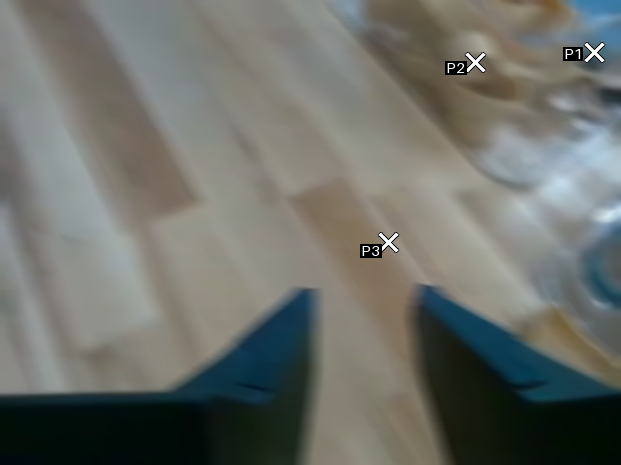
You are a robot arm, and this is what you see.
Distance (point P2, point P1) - 0.10 m
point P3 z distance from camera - 0.23 m
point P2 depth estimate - 0.26 m
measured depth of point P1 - 0.28 m
